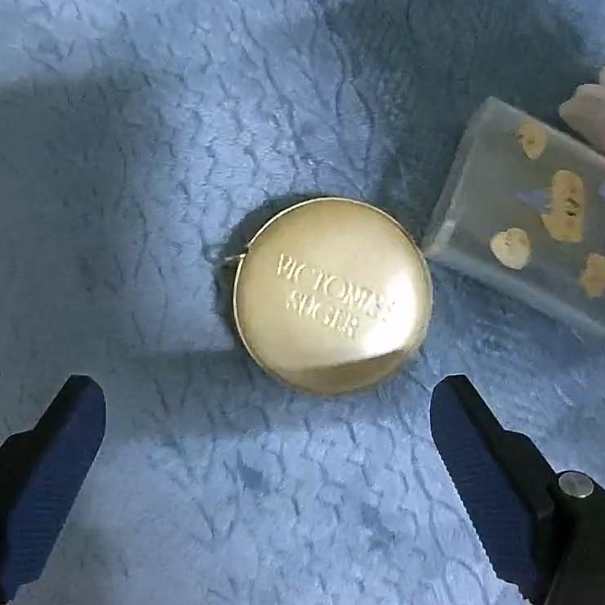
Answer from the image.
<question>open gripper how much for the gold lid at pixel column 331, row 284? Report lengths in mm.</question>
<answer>53 millimetres.</answer>
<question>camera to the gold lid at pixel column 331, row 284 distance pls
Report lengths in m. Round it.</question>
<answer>0.13 metres.</answer>
